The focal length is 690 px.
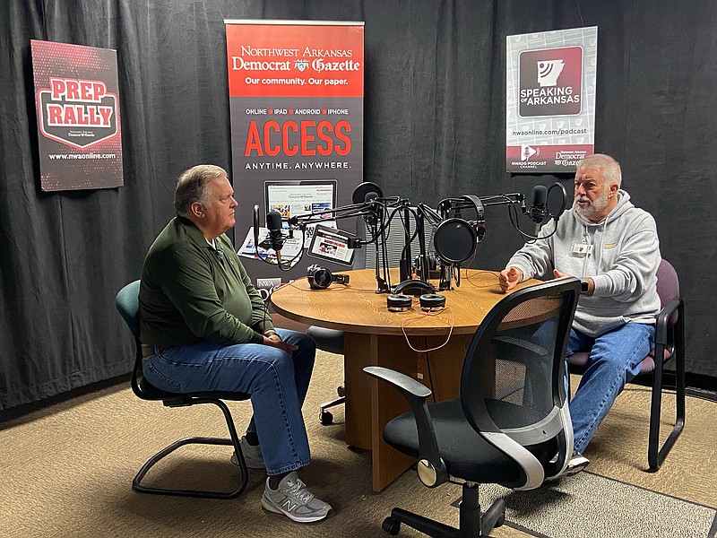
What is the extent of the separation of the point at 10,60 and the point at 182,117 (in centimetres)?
105

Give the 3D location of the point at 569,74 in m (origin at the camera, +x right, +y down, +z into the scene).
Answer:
(1.19, -1.10, 3.87)

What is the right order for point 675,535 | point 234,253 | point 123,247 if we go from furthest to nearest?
1. point 123,247
2. point 234,253
3. point 675,535

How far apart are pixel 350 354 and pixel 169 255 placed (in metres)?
0.90

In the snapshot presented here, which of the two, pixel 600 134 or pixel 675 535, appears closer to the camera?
pixel 675 535

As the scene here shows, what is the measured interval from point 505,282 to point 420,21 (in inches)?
86.4

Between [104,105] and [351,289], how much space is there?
1.78 m

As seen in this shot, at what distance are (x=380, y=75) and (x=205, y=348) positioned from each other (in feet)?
8.47

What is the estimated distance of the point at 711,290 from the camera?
363 cm

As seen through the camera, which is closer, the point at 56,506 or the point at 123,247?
the point at 56,506

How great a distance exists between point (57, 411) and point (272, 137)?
2.00m

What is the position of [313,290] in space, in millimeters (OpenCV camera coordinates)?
(-194, 94, 2936)

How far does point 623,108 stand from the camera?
377 centimetres

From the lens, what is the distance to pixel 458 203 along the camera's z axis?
2.77m

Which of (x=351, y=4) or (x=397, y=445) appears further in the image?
(x=351, y=4)

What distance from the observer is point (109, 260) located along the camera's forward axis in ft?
12.4

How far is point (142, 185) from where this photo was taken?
3.93 metres

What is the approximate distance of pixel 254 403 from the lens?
2.38 meters

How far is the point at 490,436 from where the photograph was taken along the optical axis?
1.76 m

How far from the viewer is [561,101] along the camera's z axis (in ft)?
12.8

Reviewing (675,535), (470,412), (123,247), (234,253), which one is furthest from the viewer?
(123,247)

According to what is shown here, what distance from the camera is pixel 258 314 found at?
2.79m

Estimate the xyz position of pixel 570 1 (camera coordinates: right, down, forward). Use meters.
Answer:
(1.20, -1.51, 3.88)
